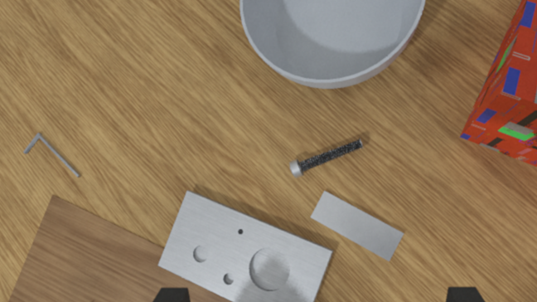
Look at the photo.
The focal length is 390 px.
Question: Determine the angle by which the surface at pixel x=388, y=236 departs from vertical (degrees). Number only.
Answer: 90

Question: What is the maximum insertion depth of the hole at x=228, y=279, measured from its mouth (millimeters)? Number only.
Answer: 5

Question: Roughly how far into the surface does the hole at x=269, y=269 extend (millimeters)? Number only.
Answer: 6

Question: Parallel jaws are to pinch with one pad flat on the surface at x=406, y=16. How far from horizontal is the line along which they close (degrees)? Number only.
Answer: 29

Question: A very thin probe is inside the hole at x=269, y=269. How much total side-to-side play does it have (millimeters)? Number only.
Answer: 36

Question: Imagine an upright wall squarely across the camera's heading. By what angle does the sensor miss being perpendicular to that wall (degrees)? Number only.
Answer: 20

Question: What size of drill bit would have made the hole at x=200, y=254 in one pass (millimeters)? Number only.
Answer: 15

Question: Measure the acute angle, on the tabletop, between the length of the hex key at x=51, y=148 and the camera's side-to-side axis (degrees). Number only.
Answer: 41

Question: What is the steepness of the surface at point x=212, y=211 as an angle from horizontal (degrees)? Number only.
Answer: 0

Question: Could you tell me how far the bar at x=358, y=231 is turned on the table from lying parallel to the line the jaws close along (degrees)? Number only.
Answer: 29

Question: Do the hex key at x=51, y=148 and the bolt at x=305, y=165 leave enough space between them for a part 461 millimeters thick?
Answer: no

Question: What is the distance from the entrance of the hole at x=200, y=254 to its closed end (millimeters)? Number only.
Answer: 4

